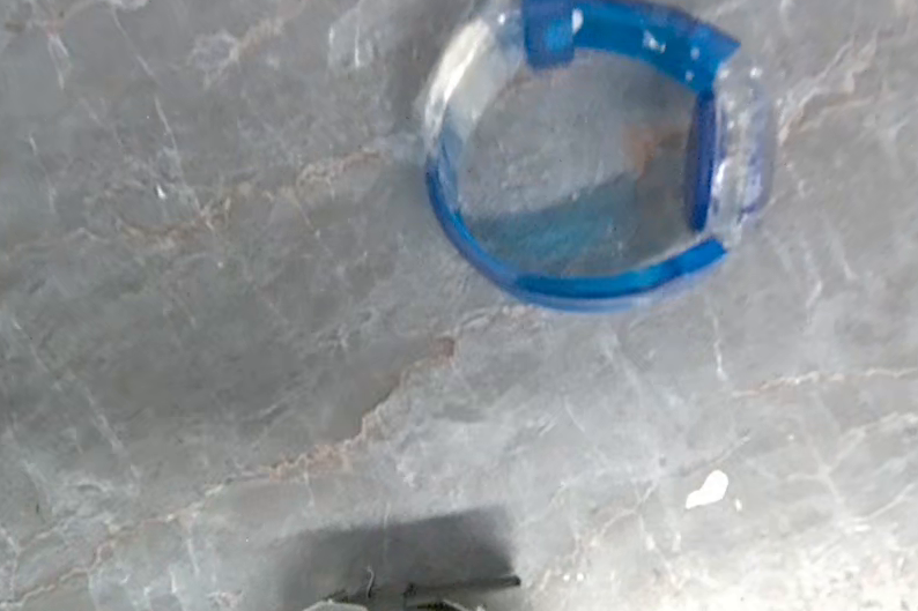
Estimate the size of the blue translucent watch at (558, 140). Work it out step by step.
Actual size ≈ 7.7 cm
Edge pixels: (424, 96), (761, 208)
Size in the image = √((761 - 424)² + (208 - 96)²) = 355 px
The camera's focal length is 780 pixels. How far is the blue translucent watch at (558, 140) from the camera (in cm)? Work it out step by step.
Distance from the camera = focal length × actual size / size in the image = 780 × 7.7 / 355 = 16.9 cm
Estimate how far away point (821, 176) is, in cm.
19.3
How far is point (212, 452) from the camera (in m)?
0.194
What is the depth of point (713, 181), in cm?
16.4
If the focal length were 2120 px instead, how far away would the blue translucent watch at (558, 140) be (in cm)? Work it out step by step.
Distance from the camera = focal length × actual size / size in the image = 2120 × 7.7 / 355 = 46.0 cm
